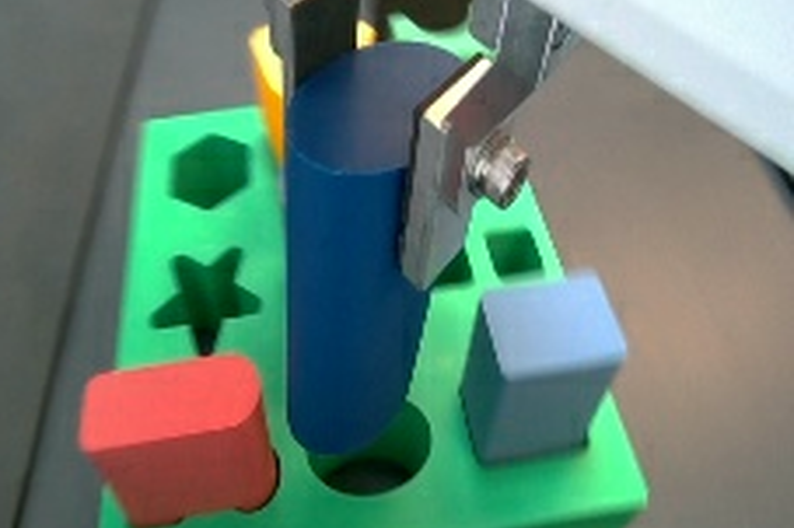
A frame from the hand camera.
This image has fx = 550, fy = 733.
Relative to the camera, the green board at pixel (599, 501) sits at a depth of 9 inches.
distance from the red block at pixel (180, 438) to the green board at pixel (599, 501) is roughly 7 inches
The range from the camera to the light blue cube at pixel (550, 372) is 8 inches.
